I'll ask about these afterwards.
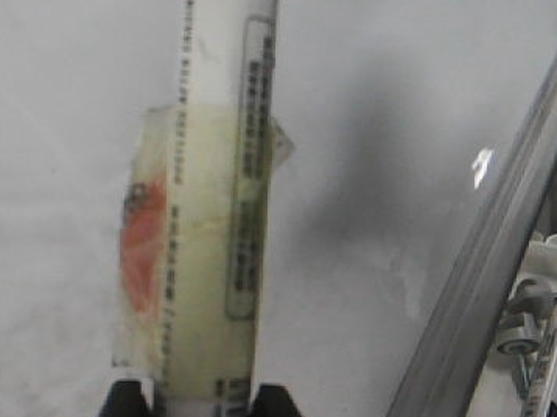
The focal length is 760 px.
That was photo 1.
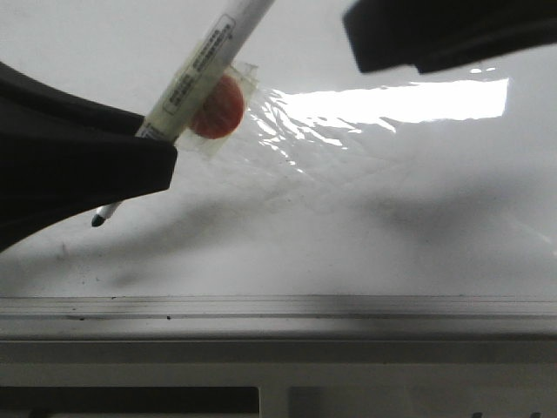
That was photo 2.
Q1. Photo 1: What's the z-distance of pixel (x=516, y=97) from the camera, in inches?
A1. ~13.9 in

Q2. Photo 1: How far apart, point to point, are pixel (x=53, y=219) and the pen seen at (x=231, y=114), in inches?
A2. ~3.7 in

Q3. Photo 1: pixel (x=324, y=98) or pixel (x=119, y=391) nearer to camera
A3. pixel (x=119, y=391)

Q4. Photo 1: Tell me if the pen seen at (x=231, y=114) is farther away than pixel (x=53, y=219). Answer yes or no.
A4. no

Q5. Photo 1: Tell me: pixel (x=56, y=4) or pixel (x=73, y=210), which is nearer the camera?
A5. pixel (x=73, y=210)

